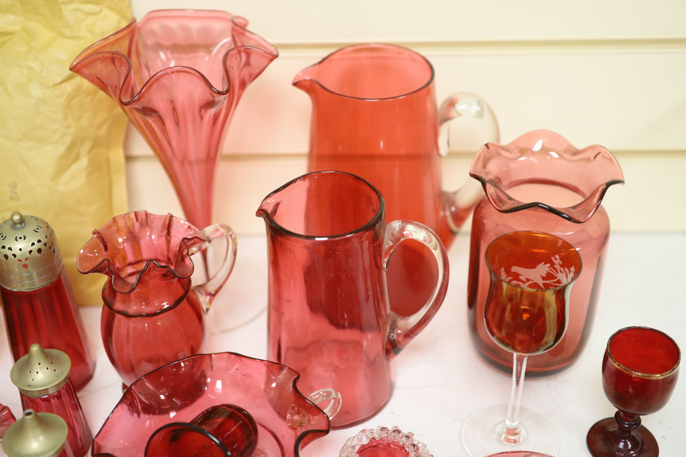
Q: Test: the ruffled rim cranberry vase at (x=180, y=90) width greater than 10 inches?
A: No.
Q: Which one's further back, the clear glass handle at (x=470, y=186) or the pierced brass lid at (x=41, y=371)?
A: The clear glass handle.
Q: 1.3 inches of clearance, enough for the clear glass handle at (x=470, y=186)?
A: No.
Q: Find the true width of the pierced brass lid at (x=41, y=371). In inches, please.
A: 1.5 inches.
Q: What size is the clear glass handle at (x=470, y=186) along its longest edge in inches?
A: 4.9 inches.
